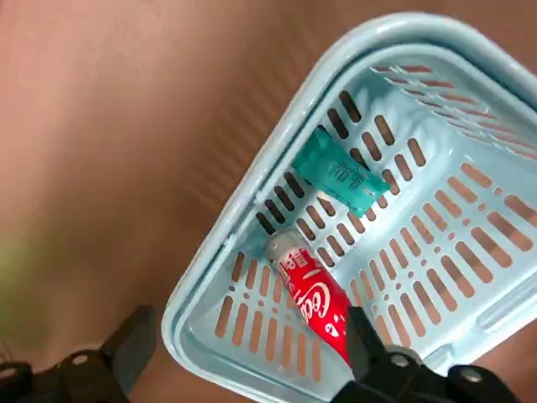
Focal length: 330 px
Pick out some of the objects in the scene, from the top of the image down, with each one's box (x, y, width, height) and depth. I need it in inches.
light blue plastic basket: [162, 13, 375, 390]; 13.4 in
teal plastic packet: [292, 127, 98, 90]; 14.1 in
red soda can: [265, 229, 87, 135]; 12.1 in

